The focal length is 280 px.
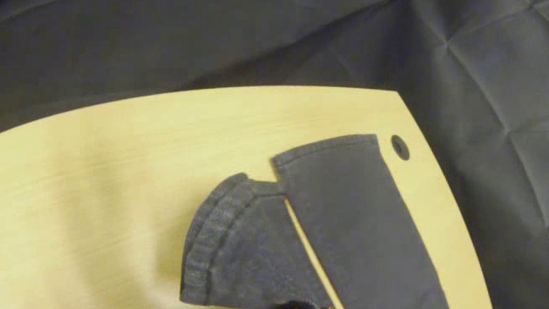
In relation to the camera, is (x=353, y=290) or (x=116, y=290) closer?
(x=116, y=290)

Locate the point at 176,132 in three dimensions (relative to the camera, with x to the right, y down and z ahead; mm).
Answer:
(-104, -30, 275)

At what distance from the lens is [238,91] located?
34.7 cm

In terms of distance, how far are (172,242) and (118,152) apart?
0.111 metres

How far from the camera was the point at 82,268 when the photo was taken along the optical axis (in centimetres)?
16.5

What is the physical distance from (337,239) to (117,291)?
250 millimetres

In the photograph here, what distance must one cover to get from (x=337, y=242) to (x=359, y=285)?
6.9 centimetres

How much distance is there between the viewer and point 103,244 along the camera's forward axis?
0.610 feet

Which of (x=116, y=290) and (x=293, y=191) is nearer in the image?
(x=116, y=290)

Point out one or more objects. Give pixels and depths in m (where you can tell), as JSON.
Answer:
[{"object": "black cloth wall", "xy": [529, 112]}, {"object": "light wooden table", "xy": [90, 196], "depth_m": 0.200}]

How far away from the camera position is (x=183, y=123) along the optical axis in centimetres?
28.5

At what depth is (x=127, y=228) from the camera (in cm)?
20.4

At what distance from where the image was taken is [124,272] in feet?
0.597

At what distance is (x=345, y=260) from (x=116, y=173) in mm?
276

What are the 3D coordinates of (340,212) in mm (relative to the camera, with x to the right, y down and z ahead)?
(83, 82, 326)

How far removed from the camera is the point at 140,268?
190 millimetres

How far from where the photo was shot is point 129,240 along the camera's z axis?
0.199m
